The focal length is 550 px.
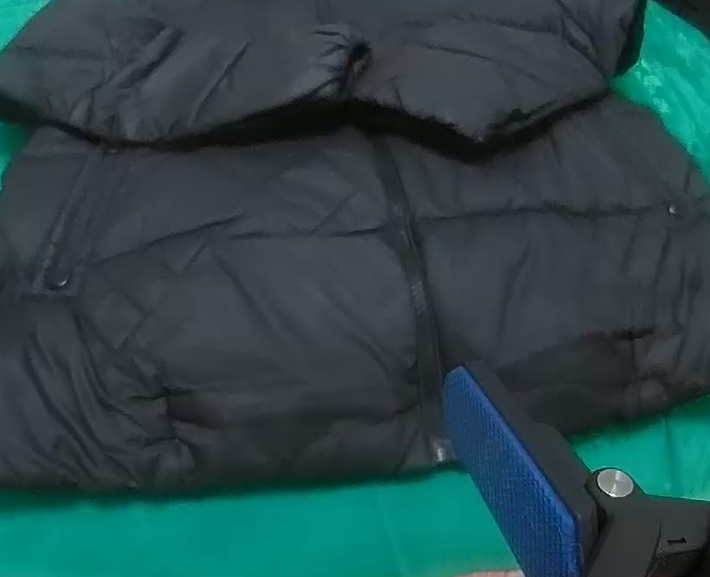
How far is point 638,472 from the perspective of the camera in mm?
269

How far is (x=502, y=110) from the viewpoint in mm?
331

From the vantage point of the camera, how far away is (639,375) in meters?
0.27

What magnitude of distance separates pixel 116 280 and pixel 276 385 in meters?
0.10

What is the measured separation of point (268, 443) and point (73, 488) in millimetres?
94

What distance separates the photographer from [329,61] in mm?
351

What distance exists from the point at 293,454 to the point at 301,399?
2.6cm

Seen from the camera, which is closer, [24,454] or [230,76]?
[24,454]

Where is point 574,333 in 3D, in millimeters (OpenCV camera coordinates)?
(117, 26, 275)

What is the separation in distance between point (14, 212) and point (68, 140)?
77 mm

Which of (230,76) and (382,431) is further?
(230,76)

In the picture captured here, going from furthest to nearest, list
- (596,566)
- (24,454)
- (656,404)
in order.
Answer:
1. (656,404)
2. (24,454)
3. (596,566)

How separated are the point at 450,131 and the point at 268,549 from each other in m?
0.25

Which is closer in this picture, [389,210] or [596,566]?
[596,566]

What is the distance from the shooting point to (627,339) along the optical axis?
11.00 inches

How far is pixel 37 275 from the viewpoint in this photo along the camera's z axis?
26.0 cm

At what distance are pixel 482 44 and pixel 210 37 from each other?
231 millimetres

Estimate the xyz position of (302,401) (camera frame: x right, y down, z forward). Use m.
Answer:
(-0.022, 0.052, 0.249)

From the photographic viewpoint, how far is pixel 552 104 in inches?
13.68

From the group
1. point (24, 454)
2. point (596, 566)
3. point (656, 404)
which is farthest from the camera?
point (656, 404)

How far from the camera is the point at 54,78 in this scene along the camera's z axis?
367mm

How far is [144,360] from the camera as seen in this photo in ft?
0.78

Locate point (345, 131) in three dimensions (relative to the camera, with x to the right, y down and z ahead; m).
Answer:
(-0.004, -0.098, 0.339)
